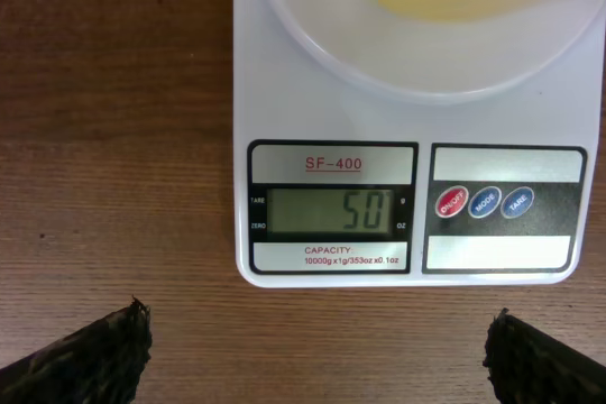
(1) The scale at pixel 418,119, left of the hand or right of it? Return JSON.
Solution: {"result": "right"}
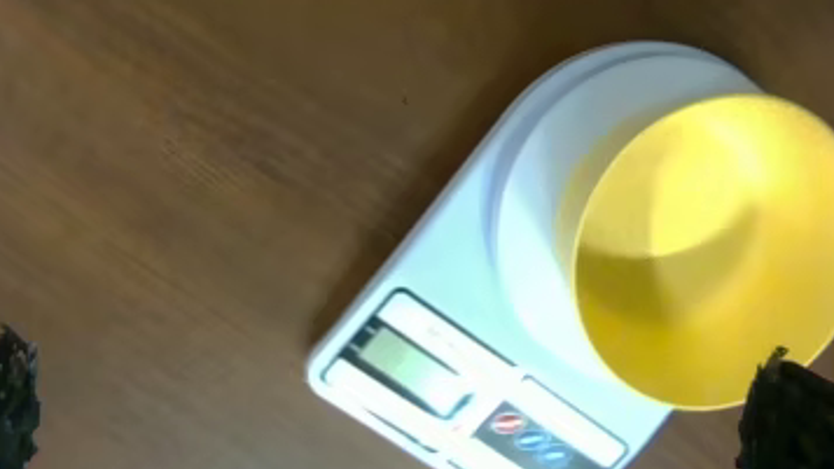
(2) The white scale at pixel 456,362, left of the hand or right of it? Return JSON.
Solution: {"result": "right"}
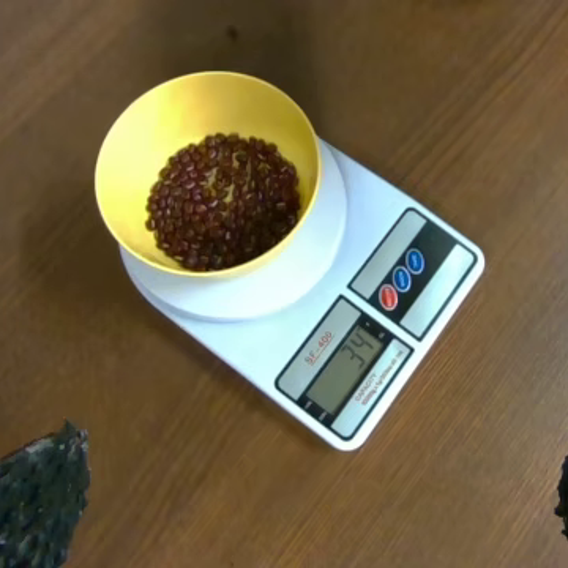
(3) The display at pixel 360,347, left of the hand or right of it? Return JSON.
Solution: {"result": "right"}
